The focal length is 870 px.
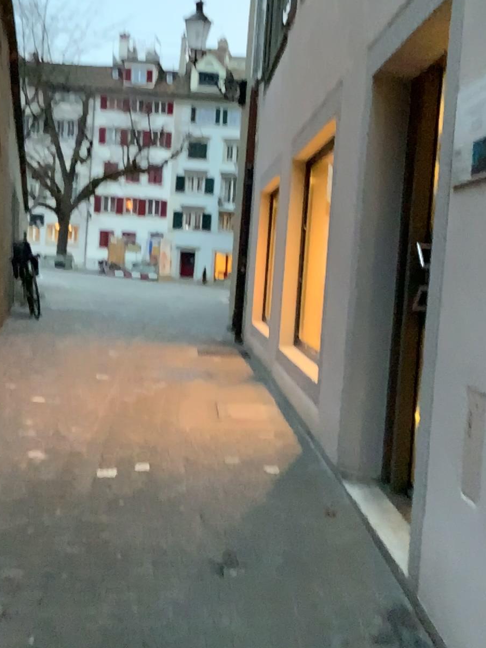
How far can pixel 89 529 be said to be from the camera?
11.7 feet

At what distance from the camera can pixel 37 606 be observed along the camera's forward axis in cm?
286

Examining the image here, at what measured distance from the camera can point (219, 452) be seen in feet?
15.8

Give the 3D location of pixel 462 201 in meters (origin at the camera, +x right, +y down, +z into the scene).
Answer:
(0.68, -0.38, 2.62)

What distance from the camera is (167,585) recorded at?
302 cm

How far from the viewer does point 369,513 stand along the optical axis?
3.76 m

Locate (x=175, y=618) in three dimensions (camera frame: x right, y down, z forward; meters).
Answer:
(-0.21, 0.92, 2.78)

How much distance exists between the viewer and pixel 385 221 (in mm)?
4303

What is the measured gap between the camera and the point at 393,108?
433 cm

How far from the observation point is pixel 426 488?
114 inches

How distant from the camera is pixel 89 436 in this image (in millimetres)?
4798

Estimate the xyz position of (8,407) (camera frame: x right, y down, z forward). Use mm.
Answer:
(-1328, 474, 5029)
